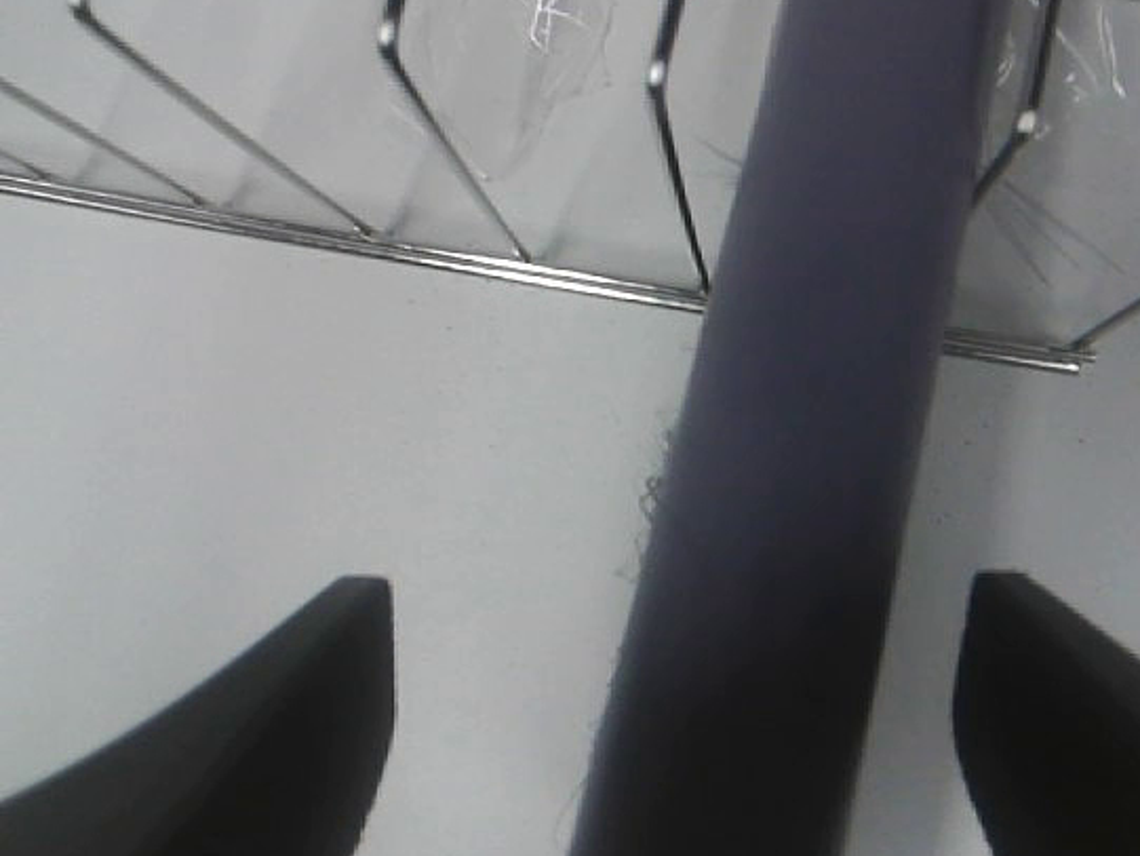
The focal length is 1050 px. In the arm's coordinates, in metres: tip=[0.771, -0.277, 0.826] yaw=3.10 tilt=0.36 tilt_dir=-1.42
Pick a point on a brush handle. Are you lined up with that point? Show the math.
Brush handle: pixel (822, 435)
Going straight down, the gripper lands at: (676, 648)
Gap right in the picture ≈ 0.017 m
Gap up in the picture ≈ 0.024 m
Picture right, in the arm's axes = (cos(yaw), sin(yaw)) = (cos(3.10), sin(3.10)) = (-0.999, 0.042)
Picture up, in the arm's axes = (-sin(yaw), cos(yaw)) = (-0.042, -0.999)
Move = gap right × picture right + gap up × picture up = 0.017 × (-0.999, 0.042) + 0.024 × (-0.042, -0.999) = (-0.018, -0.023) m
New position = tip + move = (0.771, -0.277) + (-0.018, -0.023) = (0.753, -0.300) m
Length of the move = √((-0.018)² + (-0.023)²) = 0.029 m
Lined up (within 0.02 m)? 0.029 ≥ 0.02, so no
